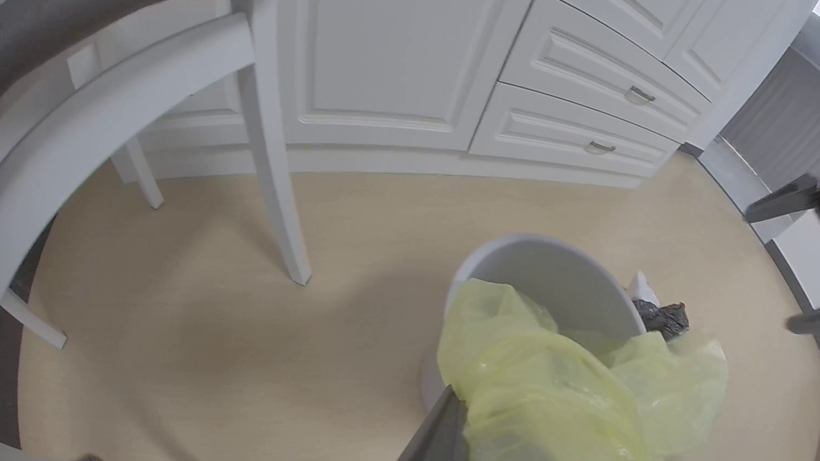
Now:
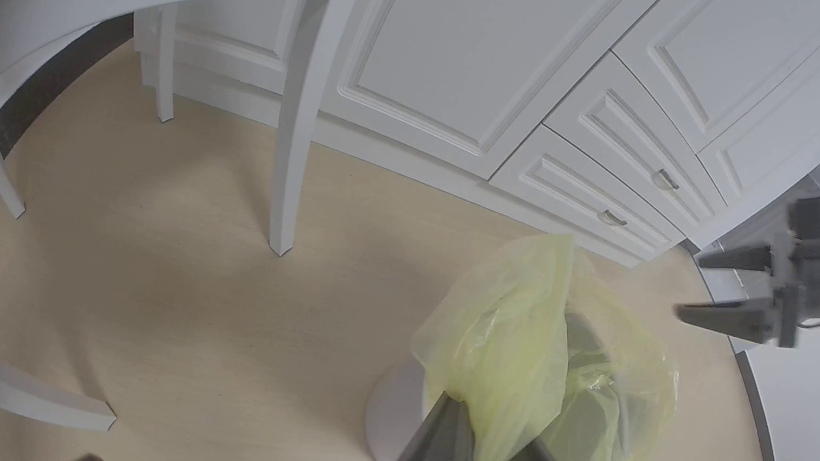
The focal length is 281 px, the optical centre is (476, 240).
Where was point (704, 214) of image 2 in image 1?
[690, 116]
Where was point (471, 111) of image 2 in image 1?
[428, 93]
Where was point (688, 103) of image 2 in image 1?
[636, 14]
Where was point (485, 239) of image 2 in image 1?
[483, 206]
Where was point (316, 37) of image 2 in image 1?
[258, 95]
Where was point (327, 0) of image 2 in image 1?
[253, 66]
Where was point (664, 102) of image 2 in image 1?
[611, 21]
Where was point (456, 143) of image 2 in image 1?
[425, 127]
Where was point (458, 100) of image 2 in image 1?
[411, 87]
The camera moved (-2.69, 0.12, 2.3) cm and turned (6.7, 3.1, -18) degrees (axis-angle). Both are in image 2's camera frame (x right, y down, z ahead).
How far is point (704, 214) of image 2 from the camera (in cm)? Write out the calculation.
In image 1: (690, 116)
Lens distortion: too large to triangulate
Depth by eye ≈ 78.3 cm
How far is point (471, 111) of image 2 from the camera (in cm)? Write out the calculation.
In image 1: (428, 93)
Lens distortion: too large to triangulate
Depth by eye ≈ 48.3 cm
